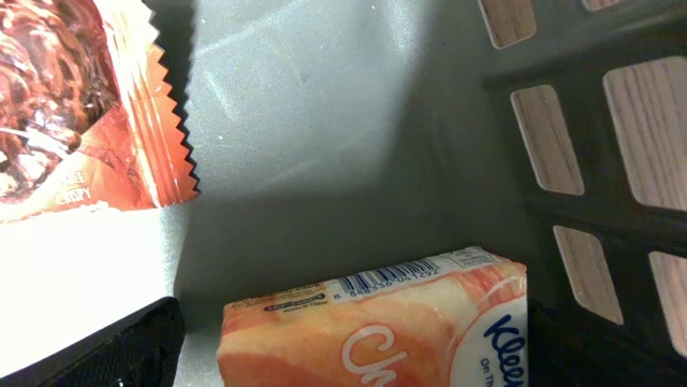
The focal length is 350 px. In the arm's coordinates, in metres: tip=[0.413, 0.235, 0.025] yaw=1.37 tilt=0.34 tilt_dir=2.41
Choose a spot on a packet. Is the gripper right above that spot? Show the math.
Packet: at (415, 324)
Where the gripper would land: (343, 317)
Gap right in the picture ~ 0.013 m
Gap up in the picture ~ 0.008 m
Picture right, in the arm's axes = (cos(yaw), sin(yaw)) = (cos(1.37), sin(1.37)) = (0.199, 0.980)
Picture up, in the arm's axes = (-sin(yaw), cos(yaw)) = (-0.980, 0.199)
Move = gap right * picture right + gap up * picture up = 0.013 * (0.199, 0.980) + 0.008 * (-0.980, 0.199) = (-0.005, 0.014) m
New position = tip + move = (0.413, 0.235) + (-0.005, 0.014) = (0.408, 0.249) m
Distance to move = sqrt((-0.005)**2 + 0.014**2) = 0.015 m
Lined up (within 0.02 m)? 0.015 < 0.02, so yes
